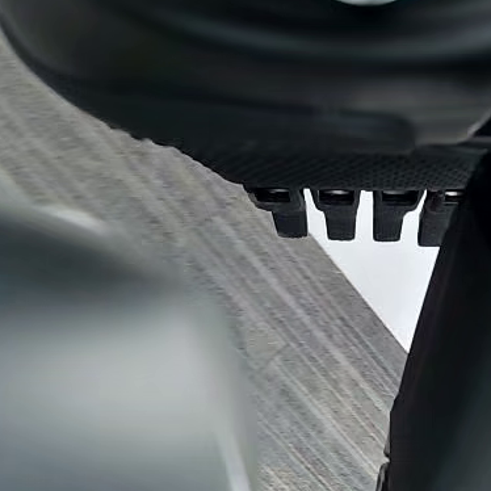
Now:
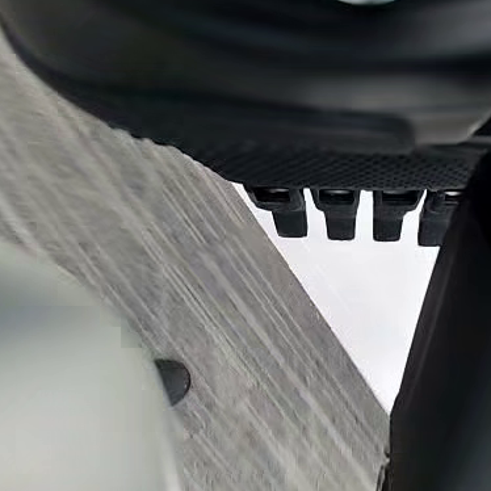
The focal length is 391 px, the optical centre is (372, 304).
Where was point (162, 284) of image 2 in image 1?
[180, 253]
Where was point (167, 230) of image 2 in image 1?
[177, 196]
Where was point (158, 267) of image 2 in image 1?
[174, 236]
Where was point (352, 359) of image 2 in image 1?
[376, 312]
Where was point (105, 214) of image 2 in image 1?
[114, 185]
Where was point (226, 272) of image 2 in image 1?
[242, 235]
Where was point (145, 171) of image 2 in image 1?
hidden
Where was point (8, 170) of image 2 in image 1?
[9, 147]
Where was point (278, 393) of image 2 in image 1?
[308, 351]
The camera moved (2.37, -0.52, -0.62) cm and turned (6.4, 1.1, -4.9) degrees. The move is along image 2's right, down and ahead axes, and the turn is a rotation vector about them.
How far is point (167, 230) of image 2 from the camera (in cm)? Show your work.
Match in image 1: (177, 196)
Lens distortion: small
Without the rotation = (177, 196) rotated by (-6.4, -1.1, 4.9) degrees = (181, 225)
Parallax in x = 181 - 167 = 14 px
Pixels from centre = 181 - 372 = -191 px
Depth = (focal length * move right - pixels from centre * move ahead) / parallax = (391 * 2.37 - (-191) * (-0.62)) / 14 = (926.67 - 118.42) / 14 = 808.25 / 14 = 57.7 cm
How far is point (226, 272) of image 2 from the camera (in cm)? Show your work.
Match in image 1: (242, 235)
Lens distortion: small
Without the rotation = (242, 235) rotated by (-6.4, -1.1, 4.9) degrees = (240, 268)
Parallax in x = 240 - 226 = 14 px
Pixels from centre = 240 - 372 = -132 px
Depth = (focal length * move right - pixels from centre * move ahead) / parallax = (391 * 2.37 - (-132) * (-0.62)) / 14 = (926.67 - 81.84) / 14 = 844.83 / 14 = 60.3 cm
